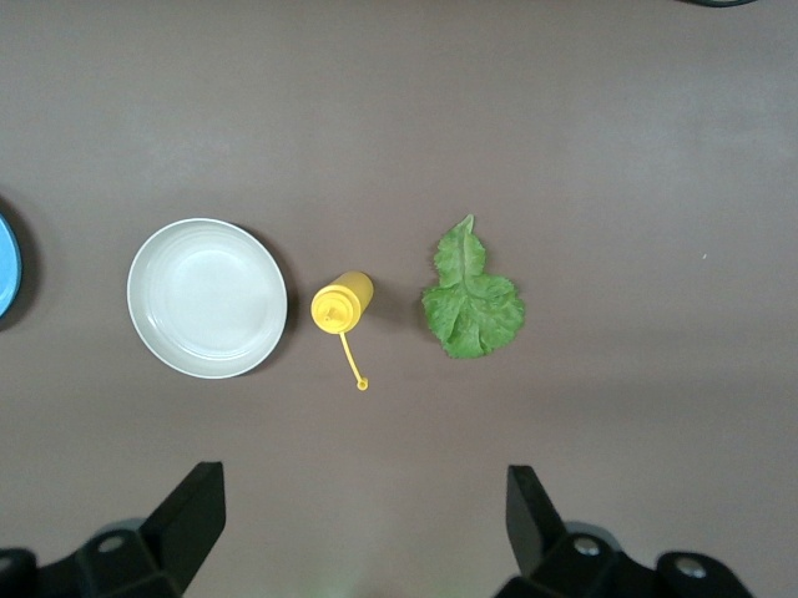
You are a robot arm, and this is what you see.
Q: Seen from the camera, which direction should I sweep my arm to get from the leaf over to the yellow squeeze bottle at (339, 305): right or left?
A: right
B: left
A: B
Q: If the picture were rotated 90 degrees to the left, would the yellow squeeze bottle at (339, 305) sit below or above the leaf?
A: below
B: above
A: A
